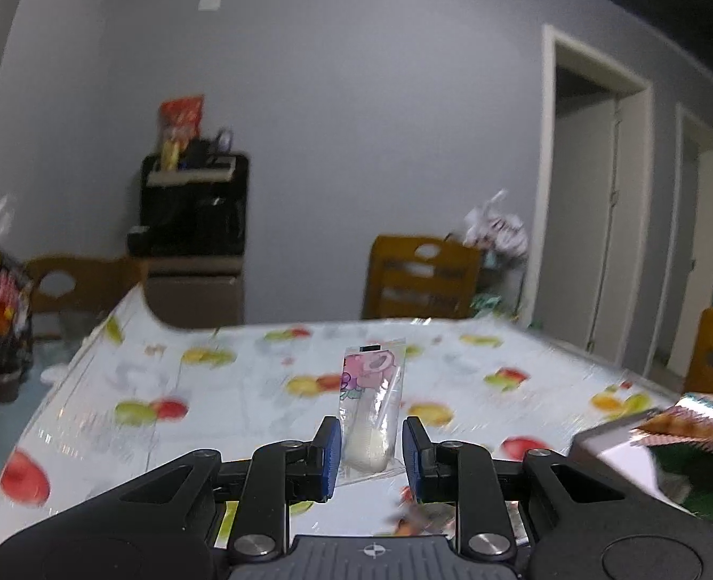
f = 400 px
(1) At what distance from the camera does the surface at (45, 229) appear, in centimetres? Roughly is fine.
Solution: 127 centimetres
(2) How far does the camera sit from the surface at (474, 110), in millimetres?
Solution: 1620 millimetres
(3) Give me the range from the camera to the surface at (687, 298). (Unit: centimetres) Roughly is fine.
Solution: 262 centimetres
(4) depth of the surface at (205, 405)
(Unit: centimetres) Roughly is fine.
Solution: 46 centimetres
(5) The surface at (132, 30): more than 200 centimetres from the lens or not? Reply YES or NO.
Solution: NO
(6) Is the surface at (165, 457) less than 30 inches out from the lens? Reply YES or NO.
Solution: YES
